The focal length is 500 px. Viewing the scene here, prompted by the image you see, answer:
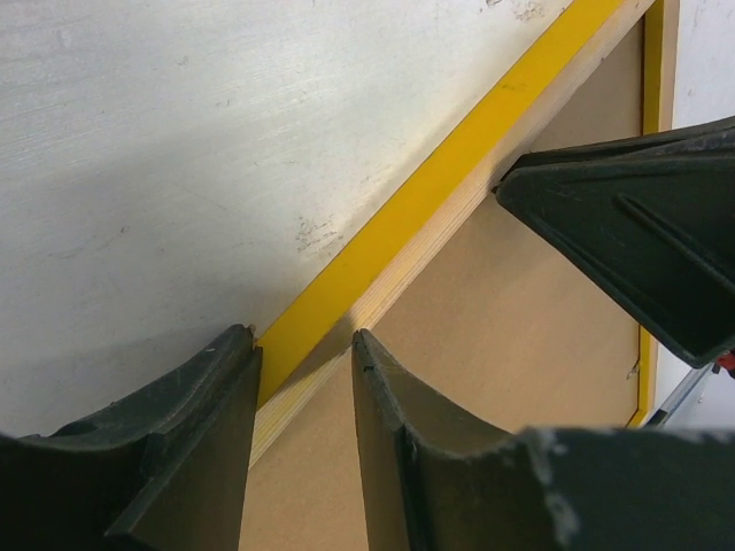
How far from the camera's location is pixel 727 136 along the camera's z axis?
0.153 metres

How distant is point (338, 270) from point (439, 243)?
36 millimetres

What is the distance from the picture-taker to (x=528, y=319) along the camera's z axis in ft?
0.873

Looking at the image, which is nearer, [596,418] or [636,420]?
[596,418]

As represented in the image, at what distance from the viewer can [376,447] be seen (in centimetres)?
8.4

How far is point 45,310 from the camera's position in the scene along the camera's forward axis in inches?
4.17

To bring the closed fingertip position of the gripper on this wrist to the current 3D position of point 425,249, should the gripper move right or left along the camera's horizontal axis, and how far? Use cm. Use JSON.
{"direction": "right", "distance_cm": 3.9}

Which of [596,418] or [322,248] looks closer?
[322,248]

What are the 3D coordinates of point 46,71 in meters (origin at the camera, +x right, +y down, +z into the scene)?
(-0.063, -0.040, 0.091)

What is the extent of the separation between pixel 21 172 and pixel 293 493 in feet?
0.448

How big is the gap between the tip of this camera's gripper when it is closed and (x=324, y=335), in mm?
7

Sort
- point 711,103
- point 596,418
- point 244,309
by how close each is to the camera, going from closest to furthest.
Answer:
point 244,309 < point 711,103 < point 596,418

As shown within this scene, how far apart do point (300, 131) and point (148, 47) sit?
46 millimetres

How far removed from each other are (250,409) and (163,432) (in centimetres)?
6.6

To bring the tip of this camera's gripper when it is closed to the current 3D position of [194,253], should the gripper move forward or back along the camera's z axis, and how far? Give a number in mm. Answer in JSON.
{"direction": "back", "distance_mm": 20}

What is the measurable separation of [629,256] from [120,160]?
0.151 metres

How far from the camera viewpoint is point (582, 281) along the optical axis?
301 mm

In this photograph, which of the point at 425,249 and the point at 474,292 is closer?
the point at 425,249

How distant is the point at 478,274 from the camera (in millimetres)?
215

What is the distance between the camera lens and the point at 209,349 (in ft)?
0.381

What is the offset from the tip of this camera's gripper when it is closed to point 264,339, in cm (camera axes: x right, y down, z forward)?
(-1.3, 0.1, 0.6)

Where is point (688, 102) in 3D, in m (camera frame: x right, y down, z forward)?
(0.201, -0.109, 0.333)

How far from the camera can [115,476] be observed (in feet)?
0.158

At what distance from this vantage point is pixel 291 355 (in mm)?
149

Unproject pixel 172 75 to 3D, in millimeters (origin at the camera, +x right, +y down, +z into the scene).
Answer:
(-44, -45, 108)

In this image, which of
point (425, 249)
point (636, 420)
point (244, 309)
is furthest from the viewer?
point (636, 420)

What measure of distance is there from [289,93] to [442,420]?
0.308 ft
